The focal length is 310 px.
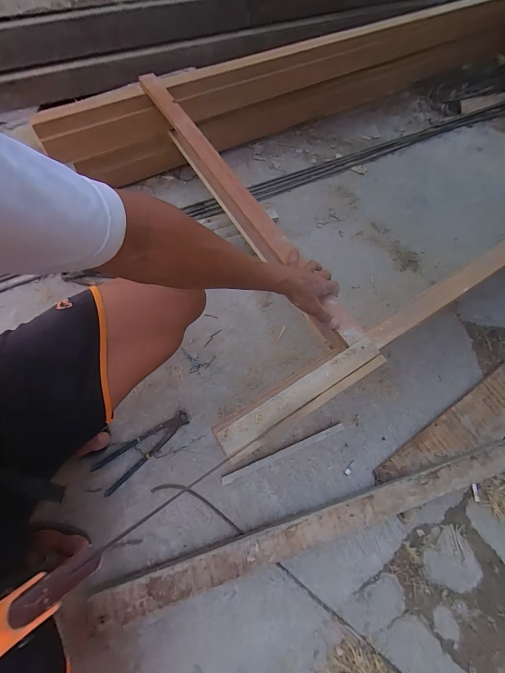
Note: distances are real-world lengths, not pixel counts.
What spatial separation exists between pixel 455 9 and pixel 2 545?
1909 millimetres

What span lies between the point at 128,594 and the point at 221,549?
0.558 ft

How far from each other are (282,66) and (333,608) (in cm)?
136.5

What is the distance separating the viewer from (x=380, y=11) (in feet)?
3.733

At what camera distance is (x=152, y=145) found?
91.1 centimetres

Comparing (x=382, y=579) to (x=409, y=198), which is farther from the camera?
(x=409, y=198)

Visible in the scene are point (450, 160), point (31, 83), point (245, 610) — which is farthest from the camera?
point (450, 160)

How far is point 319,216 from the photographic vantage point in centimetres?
99.6

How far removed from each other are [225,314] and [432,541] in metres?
0.683

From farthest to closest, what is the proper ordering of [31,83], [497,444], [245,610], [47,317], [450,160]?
1. [450,160]
2. [31,83]
3. [497,444]
4. [245,610]
5. [47,317]

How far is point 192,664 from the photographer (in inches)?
21.42

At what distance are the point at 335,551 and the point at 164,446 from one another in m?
0.410

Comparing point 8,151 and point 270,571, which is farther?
point 270,571

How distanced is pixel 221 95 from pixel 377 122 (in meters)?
0.696

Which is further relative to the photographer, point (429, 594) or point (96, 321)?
point (429, 594)

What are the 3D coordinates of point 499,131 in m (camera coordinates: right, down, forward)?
(0.964, -0.800, 1.211)

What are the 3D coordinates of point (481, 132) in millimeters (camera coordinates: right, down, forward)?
(887, -789, 1202)

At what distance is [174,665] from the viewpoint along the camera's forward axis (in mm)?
540

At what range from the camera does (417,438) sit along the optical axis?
708 mm

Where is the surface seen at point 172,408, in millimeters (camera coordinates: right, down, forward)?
(-185, 166, 717)

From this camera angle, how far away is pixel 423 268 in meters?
0.925

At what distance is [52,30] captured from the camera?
808 mm

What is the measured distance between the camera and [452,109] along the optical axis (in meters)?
1.235
